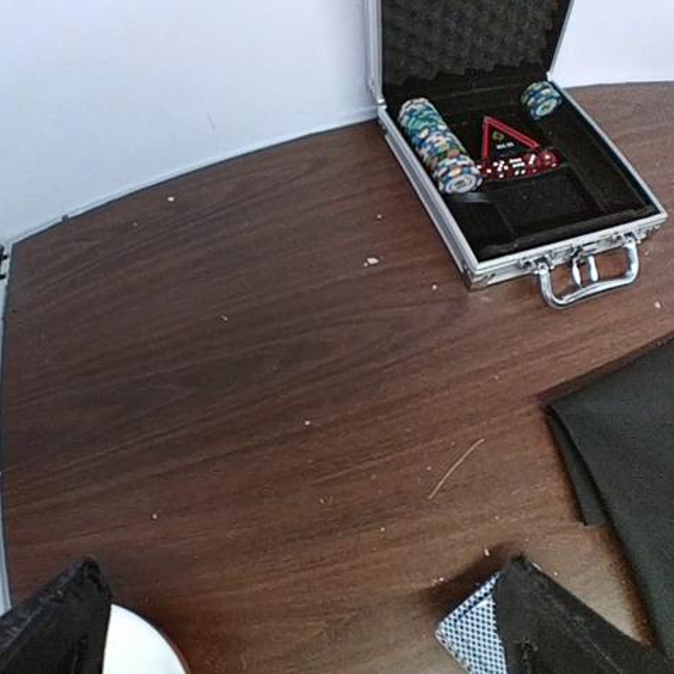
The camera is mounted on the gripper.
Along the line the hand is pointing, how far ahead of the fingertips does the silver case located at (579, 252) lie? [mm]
Approximately 269mm
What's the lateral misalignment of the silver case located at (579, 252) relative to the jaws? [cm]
Right by 22cm
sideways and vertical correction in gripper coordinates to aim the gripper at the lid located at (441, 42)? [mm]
Right by 125mm, then up by 193mm
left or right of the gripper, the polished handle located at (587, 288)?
Right
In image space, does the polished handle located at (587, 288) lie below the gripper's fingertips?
No
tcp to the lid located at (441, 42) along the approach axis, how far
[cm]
Approximately 38cm
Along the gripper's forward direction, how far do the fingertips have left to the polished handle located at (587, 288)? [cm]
Approximately 26cm
